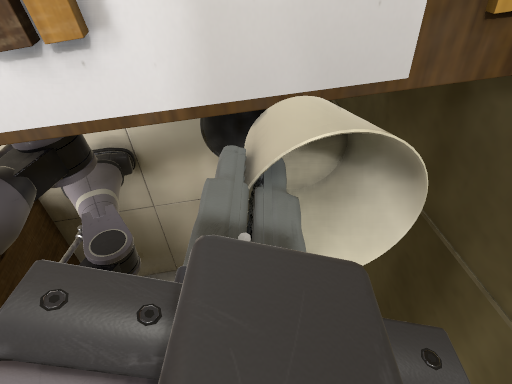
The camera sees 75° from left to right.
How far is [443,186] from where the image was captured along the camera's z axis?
1.486ft

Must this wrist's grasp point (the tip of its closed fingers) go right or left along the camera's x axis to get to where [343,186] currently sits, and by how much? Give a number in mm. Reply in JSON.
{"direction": "right", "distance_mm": 55}

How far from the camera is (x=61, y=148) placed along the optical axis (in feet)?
1.863

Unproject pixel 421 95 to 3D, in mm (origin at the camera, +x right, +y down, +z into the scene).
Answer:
(235, -137, 471)

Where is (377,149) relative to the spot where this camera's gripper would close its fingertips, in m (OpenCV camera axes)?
(0.065, -0.013, 0.008)

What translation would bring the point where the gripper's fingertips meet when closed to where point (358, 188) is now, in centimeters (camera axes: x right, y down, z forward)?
(6.1, 0.6, 2.9)

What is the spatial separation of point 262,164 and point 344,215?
81mm

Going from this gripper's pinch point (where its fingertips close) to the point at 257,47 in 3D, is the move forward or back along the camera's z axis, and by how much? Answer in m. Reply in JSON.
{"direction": "forward", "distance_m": 0.057}

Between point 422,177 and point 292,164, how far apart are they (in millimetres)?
75

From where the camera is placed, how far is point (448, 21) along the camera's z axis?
0.732 feet

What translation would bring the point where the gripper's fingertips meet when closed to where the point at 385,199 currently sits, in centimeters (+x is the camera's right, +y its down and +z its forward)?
(7.0, 1.2, 1.2)

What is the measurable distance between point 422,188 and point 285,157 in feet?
0.249

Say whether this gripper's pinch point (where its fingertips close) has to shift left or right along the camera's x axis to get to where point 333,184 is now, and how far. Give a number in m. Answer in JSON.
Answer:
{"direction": "right", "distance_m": 0.051}

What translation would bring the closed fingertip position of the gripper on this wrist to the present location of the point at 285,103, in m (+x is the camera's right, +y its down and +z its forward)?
(0.018, -0.036, 0.008)

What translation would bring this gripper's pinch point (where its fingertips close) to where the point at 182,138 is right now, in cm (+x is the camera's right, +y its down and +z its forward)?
(-24.4, -17.2, 95.9)

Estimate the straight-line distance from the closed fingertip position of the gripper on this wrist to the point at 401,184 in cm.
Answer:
7.3

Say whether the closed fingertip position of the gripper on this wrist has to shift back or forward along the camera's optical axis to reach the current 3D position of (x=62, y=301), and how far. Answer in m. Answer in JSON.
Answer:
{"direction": "back", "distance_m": 0.095}

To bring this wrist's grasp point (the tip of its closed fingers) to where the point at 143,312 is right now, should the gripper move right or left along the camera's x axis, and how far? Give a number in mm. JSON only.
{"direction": "left", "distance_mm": 18}

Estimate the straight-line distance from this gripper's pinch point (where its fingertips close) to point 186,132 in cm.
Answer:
99.3

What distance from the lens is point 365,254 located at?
0.172 m
